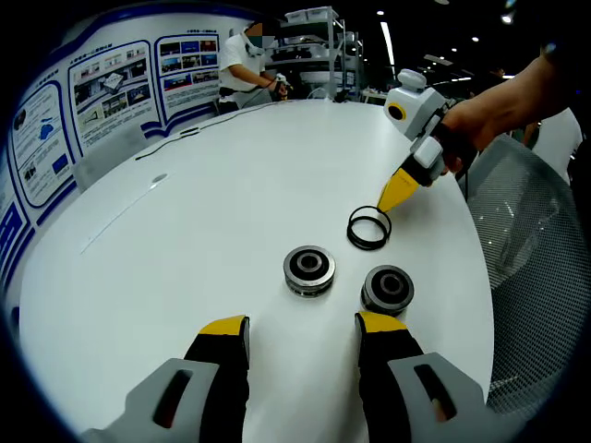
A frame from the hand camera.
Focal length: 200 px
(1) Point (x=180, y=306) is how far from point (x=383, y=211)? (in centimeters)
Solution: 21.9
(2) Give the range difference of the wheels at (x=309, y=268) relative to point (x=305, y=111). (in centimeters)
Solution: -69.2
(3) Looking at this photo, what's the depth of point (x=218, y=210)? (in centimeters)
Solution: 24.4
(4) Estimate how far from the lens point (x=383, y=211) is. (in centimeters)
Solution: 19.1
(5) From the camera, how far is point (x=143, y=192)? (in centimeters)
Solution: 31.7
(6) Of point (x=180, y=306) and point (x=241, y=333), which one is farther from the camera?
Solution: point (x=180, y=306)
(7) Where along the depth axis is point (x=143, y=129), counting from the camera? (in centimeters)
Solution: 138.9
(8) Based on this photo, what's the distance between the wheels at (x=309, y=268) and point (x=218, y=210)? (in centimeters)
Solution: 15.7
